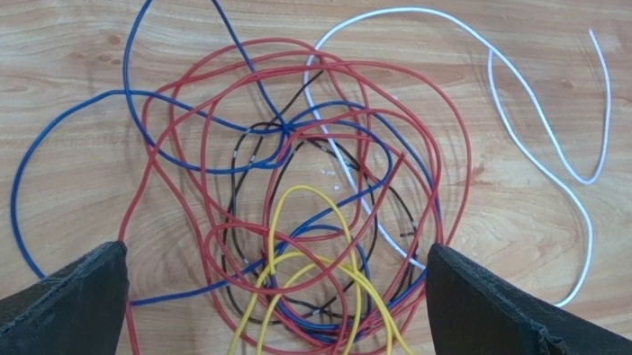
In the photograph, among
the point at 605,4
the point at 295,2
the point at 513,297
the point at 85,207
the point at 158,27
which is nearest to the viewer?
the point at 513,297

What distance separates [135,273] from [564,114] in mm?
274

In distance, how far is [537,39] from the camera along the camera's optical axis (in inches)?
15.13

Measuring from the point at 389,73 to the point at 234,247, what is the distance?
136 mm

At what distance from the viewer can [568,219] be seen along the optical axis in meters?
0.336

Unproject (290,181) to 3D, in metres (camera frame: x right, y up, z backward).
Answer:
(-0.012, -0.002, -0.272)

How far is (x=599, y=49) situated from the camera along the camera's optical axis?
40.6 centimetres

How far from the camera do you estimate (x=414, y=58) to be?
1.093 ft

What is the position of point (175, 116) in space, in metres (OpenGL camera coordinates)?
(-0.064, 0.028, -0.260)

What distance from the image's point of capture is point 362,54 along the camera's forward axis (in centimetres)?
31.9

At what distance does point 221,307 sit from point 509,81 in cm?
22.6

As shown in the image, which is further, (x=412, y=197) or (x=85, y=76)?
(x=412, y=197)

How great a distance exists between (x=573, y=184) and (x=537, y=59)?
8.4cm

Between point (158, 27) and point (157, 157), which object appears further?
point (158, 27)

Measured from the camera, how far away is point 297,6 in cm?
31.3

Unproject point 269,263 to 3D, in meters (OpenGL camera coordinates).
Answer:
(-0.020, -0.036, -0.244)

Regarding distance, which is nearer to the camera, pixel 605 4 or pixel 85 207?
pixel 85 207

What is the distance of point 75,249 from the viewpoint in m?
0.221

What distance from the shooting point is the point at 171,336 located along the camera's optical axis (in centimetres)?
22.4

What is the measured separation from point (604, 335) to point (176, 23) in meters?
0.237

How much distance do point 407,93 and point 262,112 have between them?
0.286ft

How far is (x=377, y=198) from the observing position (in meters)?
0.282

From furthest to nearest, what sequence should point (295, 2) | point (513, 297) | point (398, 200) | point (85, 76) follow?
point (295, 2) → point (398, 200) → point (85, 76) → point (513, 297)
